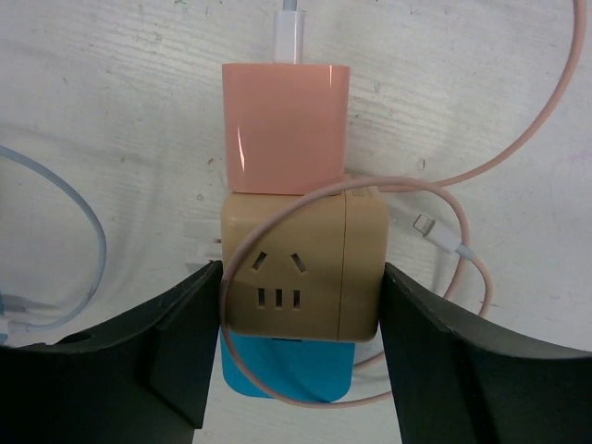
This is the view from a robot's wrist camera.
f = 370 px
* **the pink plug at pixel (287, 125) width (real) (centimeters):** 4
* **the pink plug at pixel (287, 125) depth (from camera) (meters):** 0.12
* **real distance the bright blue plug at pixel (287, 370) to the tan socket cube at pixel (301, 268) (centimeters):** 7
